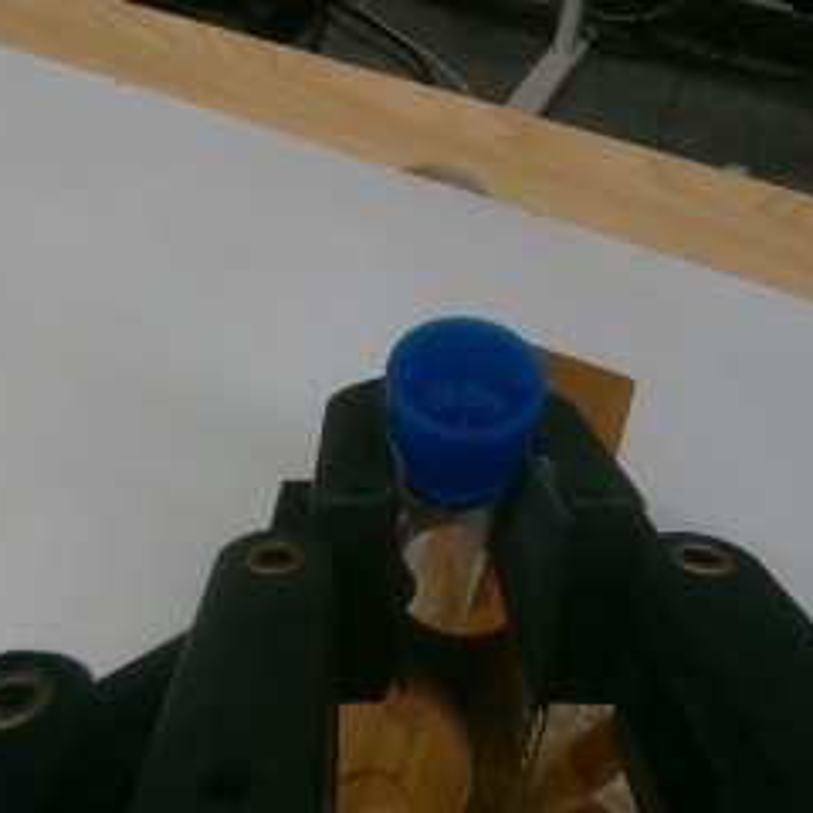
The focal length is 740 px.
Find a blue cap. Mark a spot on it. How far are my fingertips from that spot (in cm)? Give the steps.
Where the fingertips would meet: pixel (429, 449), depth ≈ 11.2 cm
Blue cap: pixel (465, 367), depth ≈ 8.1 cm
Forward = object depth - fingertip depth = 8.1 - 11.2 = -3.1 cm
Right of the fingertips ≈ 0.2 cm
Down from the fingertips ≈ -1.1 cm
Distance = √(forward² + right² + down²) = √((-3.1)² + 0.2² + (-1.1)²) = 3.3 cm
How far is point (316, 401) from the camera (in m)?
0.23
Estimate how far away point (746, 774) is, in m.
0.05
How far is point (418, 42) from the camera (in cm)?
160.9
